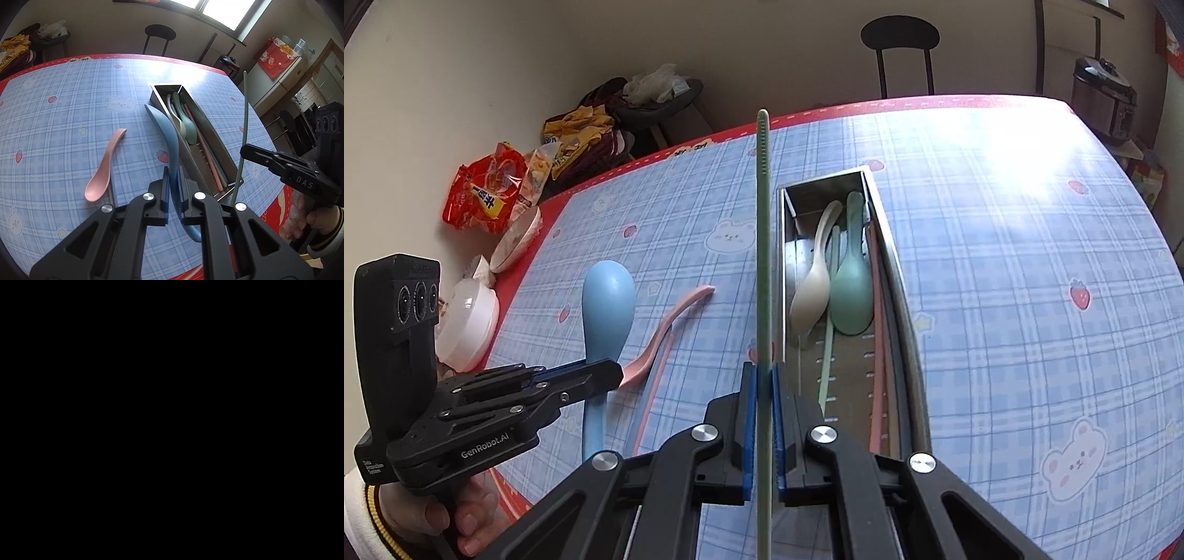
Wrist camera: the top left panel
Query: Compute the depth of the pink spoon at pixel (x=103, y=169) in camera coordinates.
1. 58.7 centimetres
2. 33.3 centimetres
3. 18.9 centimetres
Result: 3
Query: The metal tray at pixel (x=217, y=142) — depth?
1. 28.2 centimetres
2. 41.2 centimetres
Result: 1
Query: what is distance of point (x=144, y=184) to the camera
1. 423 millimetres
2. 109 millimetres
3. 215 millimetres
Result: 3
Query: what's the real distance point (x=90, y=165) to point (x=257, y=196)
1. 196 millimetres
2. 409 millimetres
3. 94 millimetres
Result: 2
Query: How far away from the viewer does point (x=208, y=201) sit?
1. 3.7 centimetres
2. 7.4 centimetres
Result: 2
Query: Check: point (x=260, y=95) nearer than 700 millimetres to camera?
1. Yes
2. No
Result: 2
